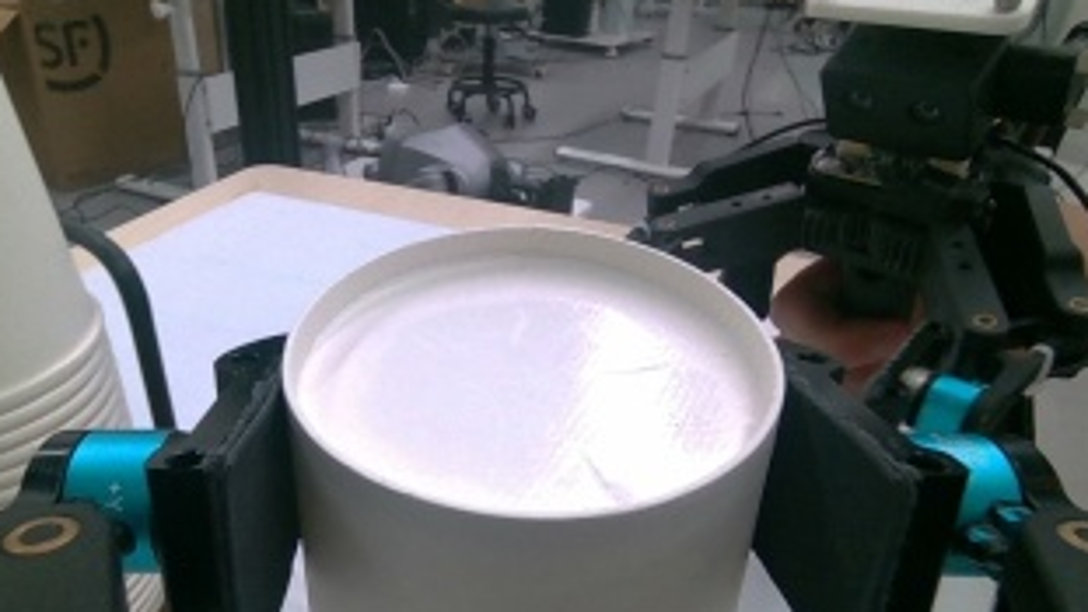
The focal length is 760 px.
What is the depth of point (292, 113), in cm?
138.9
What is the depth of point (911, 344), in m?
0.19
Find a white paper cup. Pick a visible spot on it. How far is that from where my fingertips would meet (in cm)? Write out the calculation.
Where the fingertips would meet: pixel (516, 431), depth ≈ 11.4 cm
White paper cup: pixel (537, 372), depth ≈ 9.4 cm
Forward = object depth − fingertip depth = 9.4 − 11.4 = -2.0 cm
Right of the fingertips ≈ 0.1 cm
Down from the fingertips ≈ -0.9 cm
Total distance = √(forward² + right² + down²) = √((-2.0)² + 0.1² + (-0.9)²) = 2.2 cm
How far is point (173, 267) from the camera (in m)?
0.49
